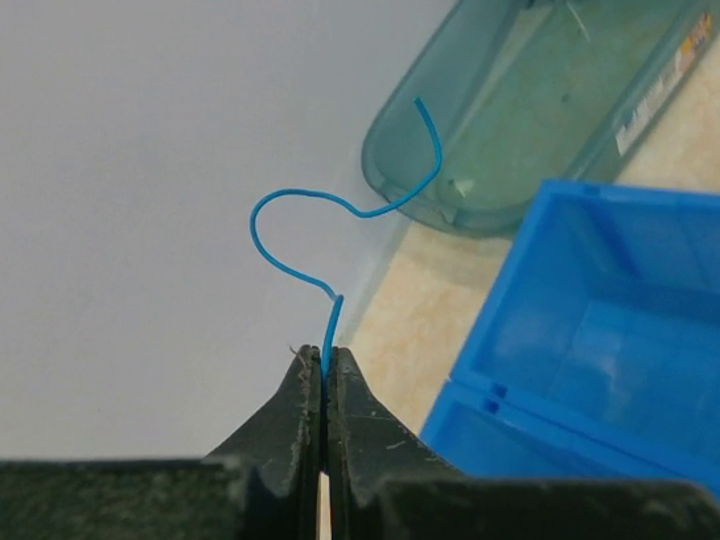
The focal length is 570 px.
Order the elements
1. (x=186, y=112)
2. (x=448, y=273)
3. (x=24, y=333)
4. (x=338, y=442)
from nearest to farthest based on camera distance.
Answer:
1. (x=338, y=442)
2. (x=24, y=333)
3. (x=186, y=112)
4. (x=448, y=273)

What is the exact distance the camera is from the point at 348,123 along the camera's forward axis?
571 millimetres

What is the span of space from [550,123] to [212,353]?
390 millimetres

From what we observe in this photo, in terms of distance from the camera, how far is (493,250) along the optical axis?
0.536m

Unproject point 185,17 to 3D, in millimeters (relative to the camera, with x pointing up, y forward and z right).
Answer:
(198, 445, -138)

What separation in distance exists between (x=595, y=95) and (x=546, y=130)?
0.051 m

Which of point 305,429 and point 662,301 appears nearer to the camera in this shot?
point 305,429

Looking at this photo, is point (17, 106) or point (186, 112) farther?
point (186, 112)

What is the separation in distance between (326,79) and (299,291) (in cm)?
20.5

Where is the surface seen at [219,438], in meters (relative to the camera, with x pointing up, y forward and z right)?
(-0.164, 0.541, -0.136)

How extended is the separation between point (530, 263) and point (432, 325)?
0.168m

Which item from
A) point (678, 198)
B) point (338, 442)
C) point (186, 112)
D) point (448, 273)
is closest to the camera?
point (338, 442)

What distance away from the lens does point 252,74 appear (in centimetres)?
49.3

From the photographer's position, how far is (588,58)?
0.575m

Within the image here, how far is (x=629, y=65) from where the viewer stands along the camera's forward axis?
0.542 m

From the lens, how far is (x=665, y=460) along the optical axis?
276mm

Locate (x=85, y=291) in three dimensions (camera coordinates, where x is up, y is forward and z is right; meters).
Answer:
(-0.016, 0.432, -0.215)

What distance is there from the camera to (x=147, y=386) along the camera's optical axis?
1.574 feet

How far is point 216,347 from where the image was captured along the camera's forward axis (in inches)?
20.43

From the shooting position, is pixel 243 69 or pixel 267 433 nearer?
pixel 267 433

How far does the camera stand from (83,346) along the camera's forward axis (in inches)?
17.25

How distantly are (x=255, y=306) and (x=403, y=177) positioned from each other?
7.82 inches

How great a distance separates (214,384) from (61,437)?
0.137 meters
